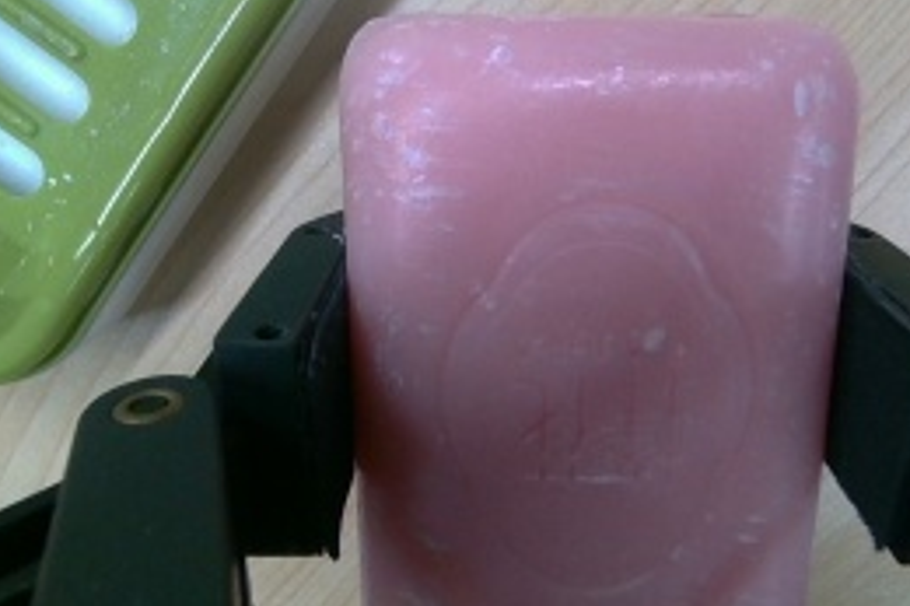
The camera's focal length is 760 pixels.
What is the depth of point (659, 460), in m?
0.08
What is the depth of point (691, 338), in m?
0.07
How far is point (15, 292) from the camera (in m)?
0.14
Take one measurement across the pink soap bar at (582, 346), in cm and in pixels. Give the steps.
Physical size ≈ 4.9 cm
Opposite edges: (355, 346), (831, 346)
Size in pixels = 831 − 355 = 476 px
